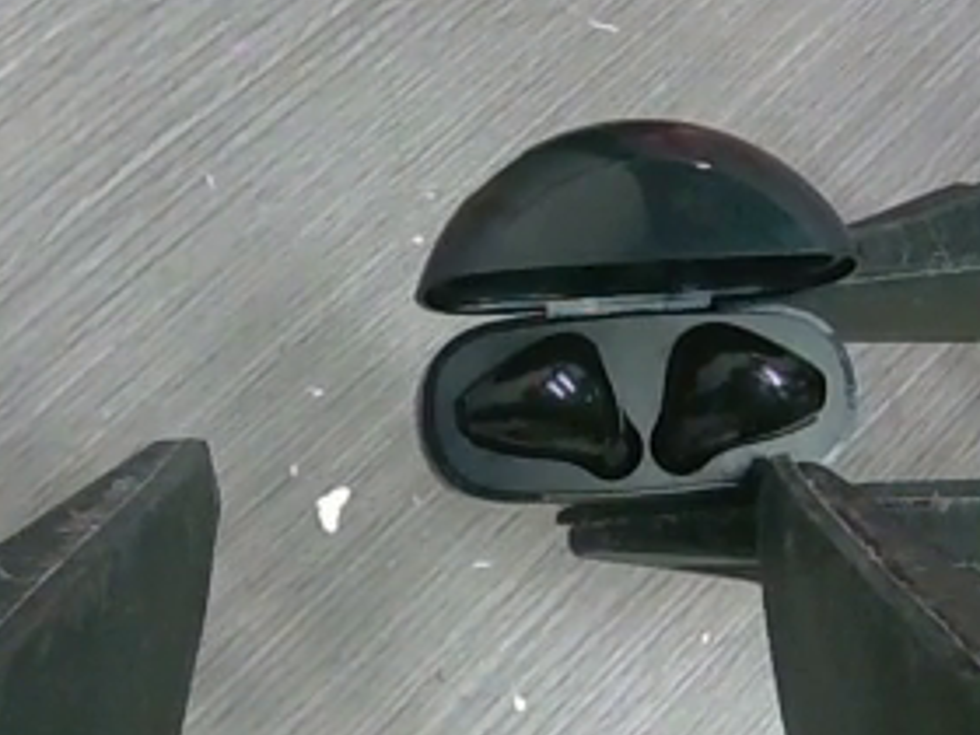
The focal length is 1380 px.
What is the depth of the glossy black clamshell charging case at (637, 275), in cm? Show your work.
Physical span ≈ 4.0 cm
Opposite edges: (637, 124), (637, 495)
Apparent span = 495 - 124 = 371 px
Depth = focal length · physical span / apparent span = 1380 · 4.0 / 371 = 14.9 cm
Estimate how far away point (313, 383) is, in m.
0.321
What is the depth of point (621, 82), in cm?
35.6
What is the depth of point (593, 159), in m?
0.138
